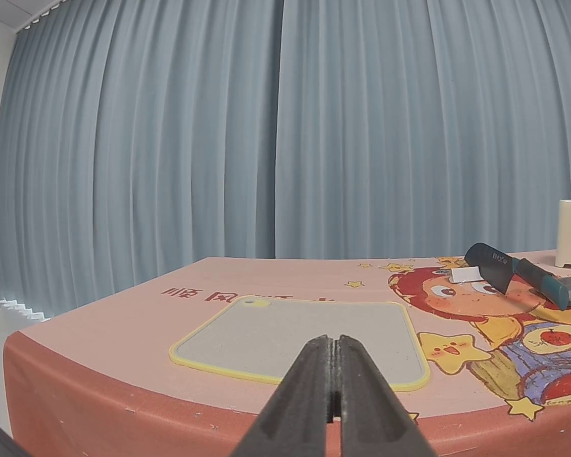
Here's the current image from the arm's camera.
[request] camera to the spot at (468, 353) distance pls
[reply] About 8.3 inches
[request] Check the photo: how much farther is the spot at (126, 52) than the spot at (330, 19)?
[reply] About 10.3 inches
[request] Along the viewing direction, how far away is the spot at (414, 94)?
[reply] About 41.5 inches
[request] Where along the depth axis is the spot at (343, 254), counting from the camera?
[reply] About 48.3 inches
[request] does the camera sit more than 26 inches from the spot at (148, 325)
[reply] No
